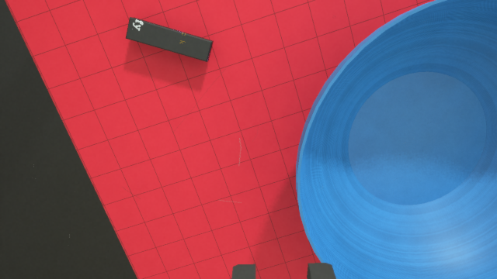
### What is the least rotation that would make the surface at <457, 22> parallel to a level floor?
Approx. 52 degrees

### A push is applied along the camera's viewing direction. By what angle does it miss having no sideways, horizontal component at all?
Approx. 16 degrees

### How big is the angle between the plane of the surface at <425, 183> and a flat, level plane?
Approx. 0 degrees

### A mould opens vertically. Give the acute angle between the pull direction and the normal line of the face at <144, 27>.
Approx. 1 degree

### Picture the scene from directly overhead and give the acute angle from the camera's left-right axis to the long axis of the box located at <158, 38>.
Approx. 16 degrees

